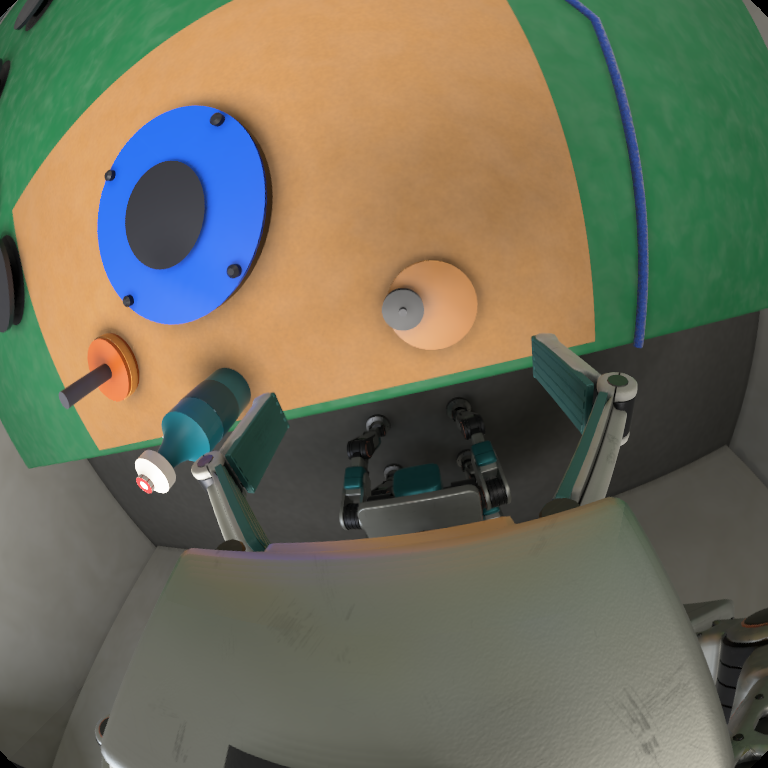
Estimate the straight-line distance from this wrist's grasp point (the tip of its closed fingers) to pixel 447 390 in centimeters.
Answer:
105.0

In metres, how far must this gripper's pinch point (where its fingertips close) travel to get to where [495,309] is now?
0.225

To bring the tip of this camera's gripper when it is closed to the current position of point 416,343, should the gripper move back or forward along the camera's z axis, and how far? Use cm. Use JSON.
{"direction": "forward", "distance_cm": 18.3}

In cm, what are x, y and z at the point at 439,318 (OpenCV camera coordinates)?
(6.1, -7.1, 34.1)

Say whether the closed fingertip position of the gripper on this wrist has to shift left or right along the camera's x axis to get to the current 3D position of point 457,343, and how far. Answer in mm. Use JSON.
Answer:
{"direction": "right", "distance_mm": 76}

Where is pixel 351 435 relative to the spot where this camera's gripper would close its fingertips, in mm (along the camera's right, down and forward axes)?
(-145, 214, 1141)

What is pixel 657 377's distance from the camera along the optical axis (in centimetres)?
110.4

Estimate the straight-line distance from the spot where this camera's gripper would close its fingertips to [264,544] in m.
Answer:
0.111

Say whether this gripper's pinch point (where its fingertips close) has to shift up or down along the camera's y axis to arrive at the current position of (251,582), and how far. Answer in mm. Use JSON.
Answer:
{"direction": "down", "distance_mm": 37}

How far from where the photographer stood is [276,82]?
0.768ft

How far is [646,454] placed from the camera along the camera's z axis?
129.6cm

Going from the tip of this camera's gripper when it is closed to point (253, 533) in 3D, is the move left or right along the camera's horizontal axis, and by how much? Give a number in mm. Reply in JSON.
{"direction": "left", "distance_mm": 49}

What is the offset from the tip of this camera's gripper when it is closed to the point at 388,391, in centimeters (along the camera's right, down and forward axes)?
(-0.5, 1.0, 22.9)

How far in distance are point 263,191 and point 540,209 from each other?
0.299 m

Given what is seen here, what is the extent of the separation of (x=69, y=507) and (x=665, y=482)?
385.7 centimetres

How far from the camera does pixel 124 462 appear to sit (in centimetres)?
155.7

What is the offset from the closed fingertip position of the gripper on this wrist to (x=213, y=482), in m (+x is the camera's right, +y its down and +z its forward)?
(-0.084, 0.043, -0.052)

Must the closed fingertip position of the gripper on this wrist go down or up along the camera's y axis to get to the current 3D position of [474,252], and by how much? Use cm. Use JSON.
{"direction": "up", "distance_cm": 14.2}

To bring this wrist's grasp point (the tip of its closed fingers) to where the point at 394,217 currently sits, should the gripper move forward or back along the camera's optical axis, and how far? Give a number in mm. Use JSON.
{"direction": "forward", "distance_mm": 135}

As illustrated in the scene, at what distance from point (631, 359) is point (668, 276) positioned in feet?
3.371
